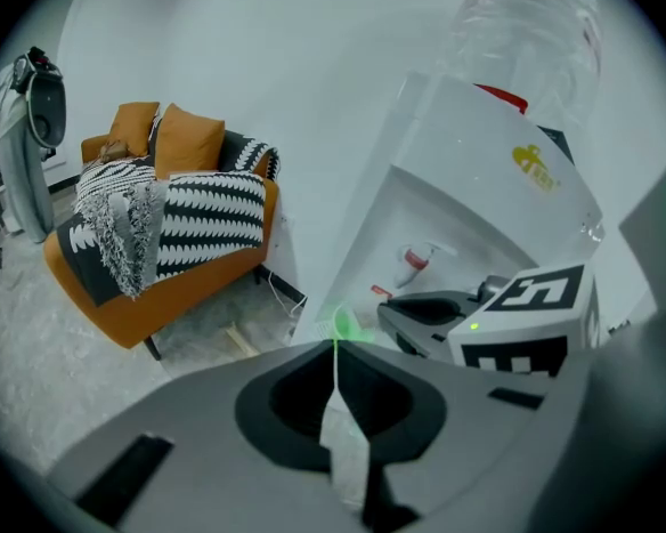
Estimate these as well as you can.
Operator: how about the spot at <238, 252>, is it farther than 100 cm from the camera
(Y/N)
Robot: N
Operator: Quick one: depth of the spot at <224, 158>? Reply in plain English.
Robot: Roughly 52.9 cm from the viewpoint.
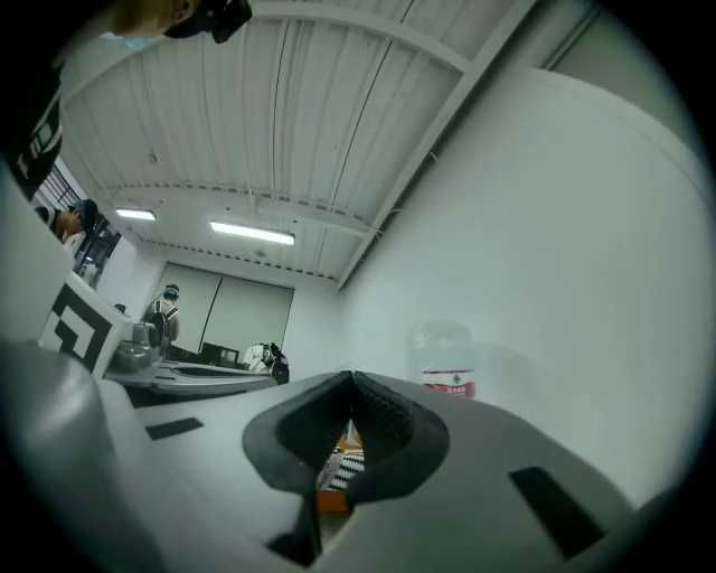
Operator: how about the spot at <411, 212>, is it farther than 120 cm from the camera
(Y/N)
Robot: Y
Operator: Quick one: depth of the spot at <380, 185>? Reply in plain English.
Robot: Roughly 162.0 cm from the viewpoint.
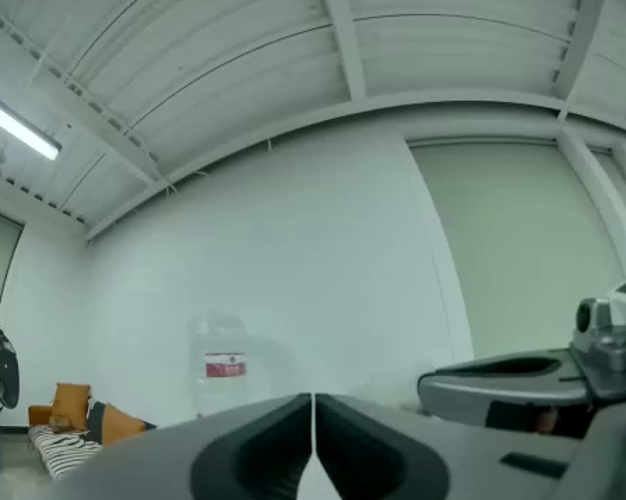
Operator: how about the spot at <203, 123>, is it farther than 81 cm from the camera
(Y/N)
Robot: Y
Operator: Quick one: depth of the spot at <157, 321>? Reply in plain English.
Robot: Roughly 128.3 cm from the viewpoint.
